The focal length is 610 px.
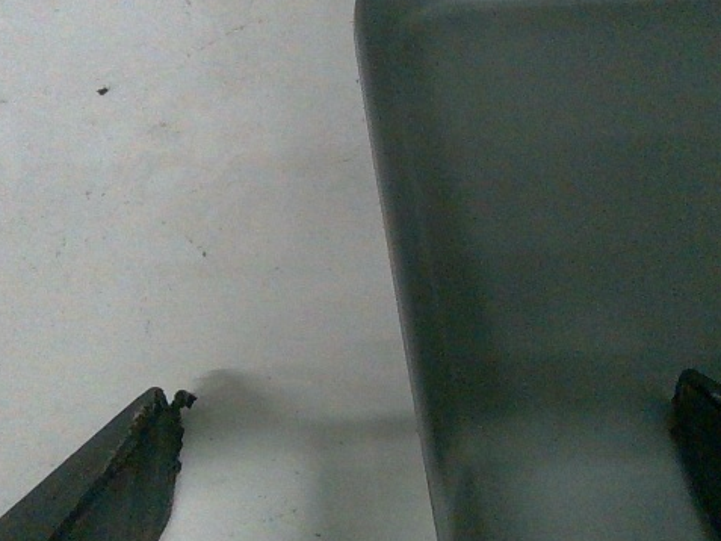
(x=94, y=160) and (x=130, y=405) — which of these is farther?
(x=94, y=160)

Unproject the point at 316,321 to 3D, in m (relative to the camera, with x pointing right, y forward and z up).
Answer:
(-0.008, 0.113, -0.009)

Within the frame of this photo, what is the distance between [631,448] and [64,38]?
0.152 metres

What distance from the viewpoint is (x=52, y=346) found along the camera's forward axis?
111mm

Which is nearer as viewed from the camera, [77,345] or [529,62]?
[77,345]

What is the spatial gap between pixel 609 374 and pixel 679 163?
56 mm

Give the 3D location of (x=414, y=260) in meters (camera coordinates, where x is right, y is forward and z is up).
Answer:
(0.011, 0.124, 0.002)

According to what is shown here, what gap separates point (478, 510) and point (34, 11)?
0.152 metres

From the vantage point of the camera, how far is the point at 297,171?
5.00 inches

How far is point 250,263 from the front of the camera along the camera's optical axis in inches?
4.68

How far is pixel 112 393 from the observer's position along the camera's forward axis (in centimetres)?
11.1

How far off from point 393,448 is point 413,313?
1.05 inches

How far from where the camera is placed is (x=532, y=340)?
113 millimetres

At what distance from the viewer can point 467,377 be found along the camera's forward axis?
11.1 cm

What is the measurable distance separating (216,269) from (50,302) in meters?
0.031

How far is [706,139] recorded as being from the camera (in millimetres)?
139

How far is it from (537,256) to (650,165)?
3.8 centimetres

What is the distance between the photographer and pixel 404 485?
0.101 meters

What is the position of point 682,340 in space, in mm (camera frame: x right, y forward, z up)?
(60, 114, -13)

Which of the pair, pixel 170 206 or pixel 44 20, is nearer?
pixel 170 206

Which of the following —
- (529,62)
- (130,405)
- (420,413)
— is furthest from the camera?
(529,62)

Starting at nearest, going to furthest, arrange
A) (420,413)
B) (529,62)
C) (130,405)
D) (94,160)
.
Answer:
(130,405) → (420,413) → (94,160) → (529,62)

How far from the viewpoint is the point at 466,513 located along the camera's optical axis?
10.0 centimetres
